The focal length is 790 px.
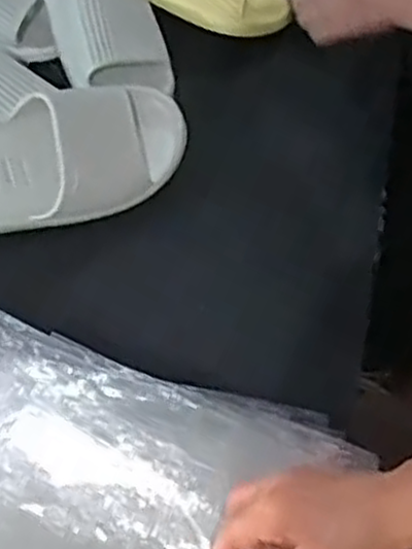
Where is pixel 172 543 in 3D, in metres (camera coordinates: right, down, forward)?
(-0.022, 0.167, 0.507)

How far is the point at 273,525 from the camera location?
466 mm

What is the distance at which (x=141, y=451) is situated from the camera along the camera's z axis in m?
0.527

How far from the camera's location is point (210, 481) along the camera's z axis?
52.7 centimetres

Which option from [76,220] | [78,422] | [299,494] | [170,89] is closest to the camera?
[299,494]

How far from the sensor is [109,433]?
52.5cm

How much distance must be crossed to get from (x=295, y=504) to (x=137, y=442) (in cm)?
11.6

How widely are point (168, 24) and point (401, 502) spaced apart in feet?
1.779

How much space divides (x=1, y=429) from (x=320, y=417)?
0.236 meters

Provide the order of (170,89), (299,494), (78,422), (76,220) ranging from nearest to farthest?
(299,494), (78,422), (76,220), (170,89)

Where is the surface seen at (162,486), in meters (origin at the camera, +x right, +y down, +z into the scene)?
(-0.029, 0.136, 0.520)

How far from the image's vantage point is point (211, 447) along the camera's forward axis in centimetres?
53.9

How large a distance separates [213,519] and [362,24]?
1.357 ft

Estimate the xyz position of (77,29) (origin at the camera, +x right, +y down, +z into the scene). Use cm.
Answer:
(-12.0, -22.9, 71.2)

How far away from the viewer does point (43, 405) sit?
1.693 feet

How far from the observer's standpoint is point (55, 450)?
512mm

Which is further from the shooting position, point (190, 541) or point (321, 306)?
point (321, 306)

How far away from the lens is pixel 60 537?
1.630ft

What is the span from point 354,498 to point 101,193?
1.055 feet

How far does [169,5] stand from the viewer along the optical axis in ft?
2.564

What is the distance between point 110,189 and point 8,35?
229 mm

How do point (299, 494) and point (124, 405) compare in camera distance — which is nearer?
point (299, 494)
